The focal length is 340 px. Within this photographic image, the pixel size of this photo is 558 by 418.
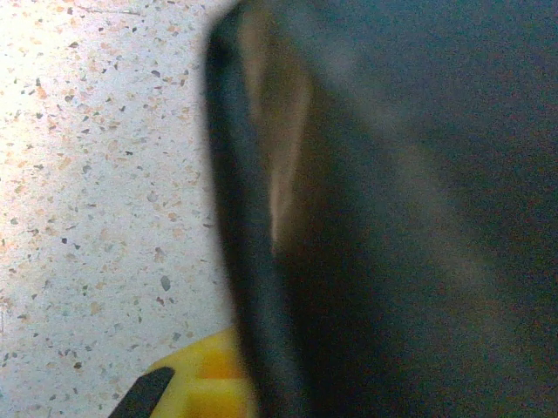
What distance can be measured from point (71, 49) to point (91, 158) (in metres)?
0.049

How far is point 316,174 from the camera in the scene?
0.141m

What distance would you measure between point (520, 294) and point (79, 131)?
0.189m

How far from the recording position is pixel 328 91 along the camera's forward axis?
148 millimetres

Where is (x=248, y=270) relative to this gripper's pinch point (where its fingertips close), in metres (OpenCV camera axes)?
(-0.013, -0.010, 0.039)

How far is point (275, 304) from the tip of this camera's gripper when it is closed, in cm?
3.8

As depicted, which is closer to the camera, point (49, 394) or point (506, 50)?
point (49, 394)

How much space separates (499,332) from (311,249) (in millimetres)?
81

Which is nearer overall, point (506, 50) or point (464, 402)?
point (464, 402)

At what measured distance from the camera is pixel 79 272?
126 millimetres

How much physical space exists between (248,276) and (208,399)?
2.91 inches

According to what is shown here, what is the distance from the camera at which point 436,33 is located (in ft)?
0.511

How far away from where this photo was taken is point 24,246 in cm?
12.6

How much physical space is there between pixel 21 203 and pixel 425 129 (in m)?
0.166

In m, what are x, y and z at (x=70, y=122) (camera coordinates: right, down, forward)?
(-0.084, -0.035, 0.135)

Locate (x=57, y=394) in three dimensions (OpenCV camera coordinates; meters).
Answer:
(-0.078, 0.066, 0.119)

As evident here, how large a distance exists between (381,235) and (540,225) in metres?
0.068

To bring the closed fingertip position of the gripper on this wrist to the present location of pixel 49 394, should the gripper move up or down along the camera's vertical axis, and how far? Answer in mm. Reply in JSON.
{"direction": "down", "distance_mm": 31}

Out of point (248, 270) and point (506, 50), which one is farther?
point (506, 50)

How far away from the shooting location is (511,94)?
151 mm

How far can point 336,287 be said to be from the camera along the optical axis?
13.4 cm

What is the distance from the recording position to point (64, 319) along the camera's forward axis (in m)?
0.123

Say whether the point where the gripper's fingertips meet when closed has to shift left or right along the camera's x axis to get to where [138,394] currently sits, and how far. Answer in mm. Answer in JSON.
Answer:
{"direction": "left", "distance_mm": 24}

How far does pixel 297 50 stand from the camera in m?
0.152

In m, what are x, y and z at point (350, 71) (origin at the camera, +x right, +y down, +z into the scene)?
(0.032, -0.061, 0.150)
